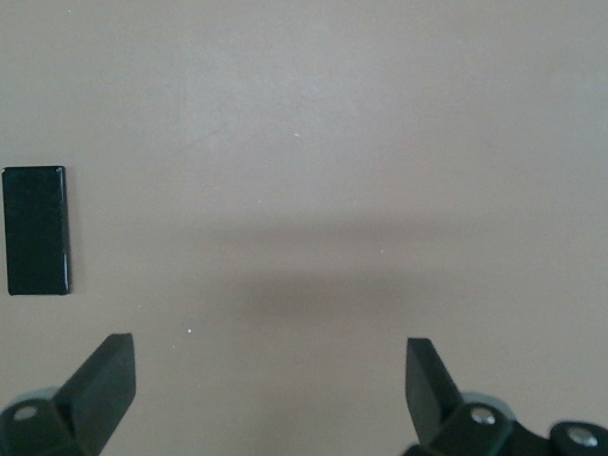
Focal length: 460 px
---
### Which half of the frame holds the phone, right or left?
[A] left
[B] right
[A] left

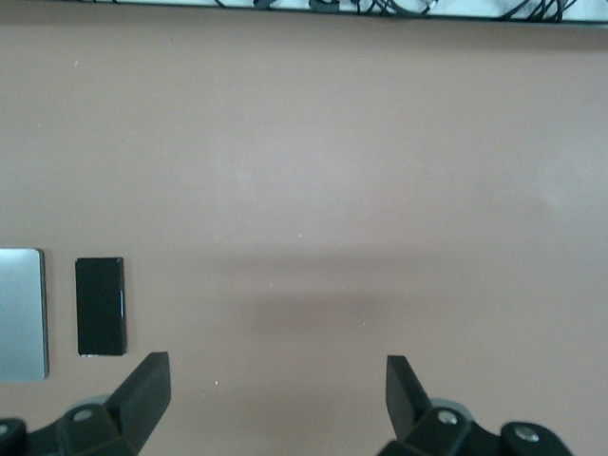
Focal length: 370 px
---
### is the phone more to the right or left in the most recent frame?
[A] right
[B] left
[B] left

